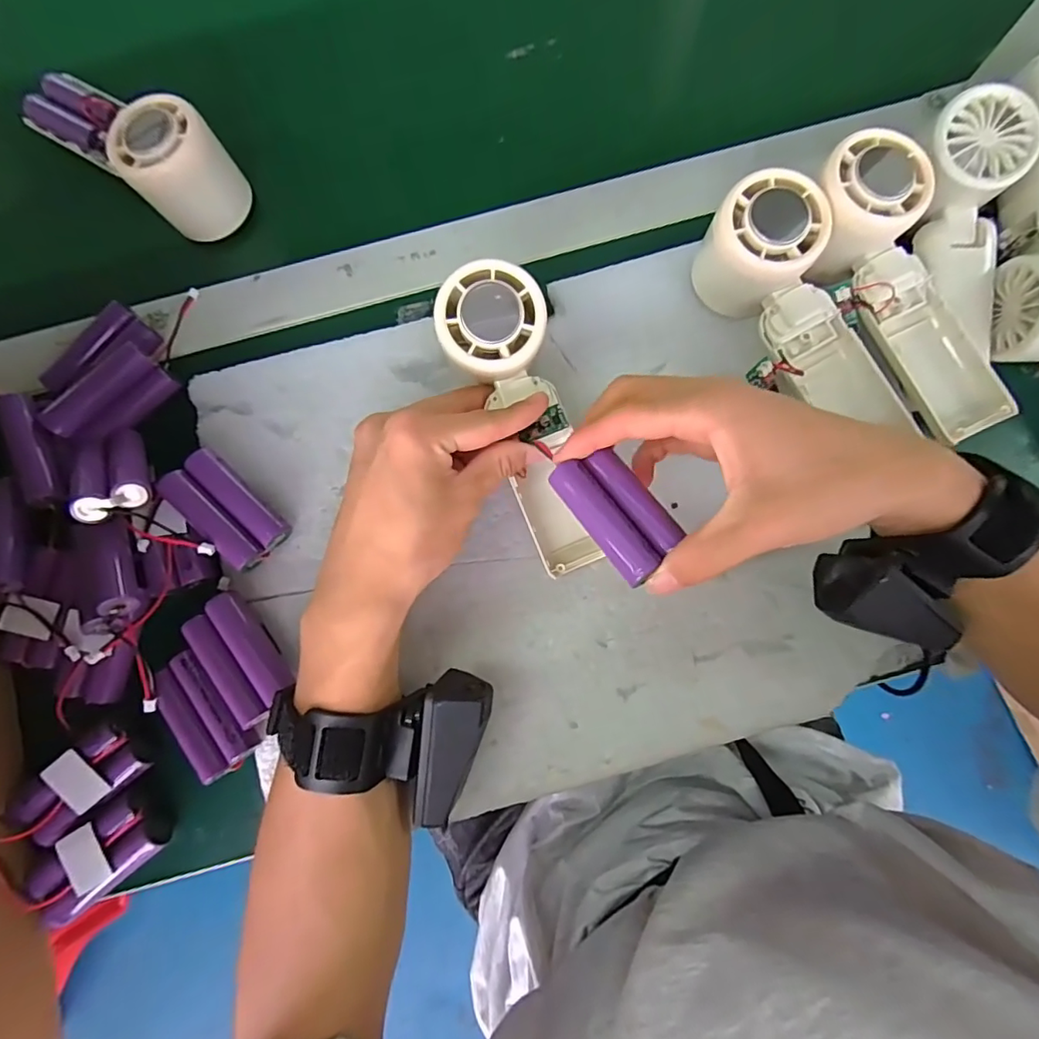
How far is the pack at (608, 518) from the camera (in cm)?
24.2
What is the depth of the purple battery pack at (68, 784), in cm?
28.5
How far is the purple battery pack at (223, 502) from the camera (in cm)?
29.8
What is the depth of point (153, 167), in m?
0.303
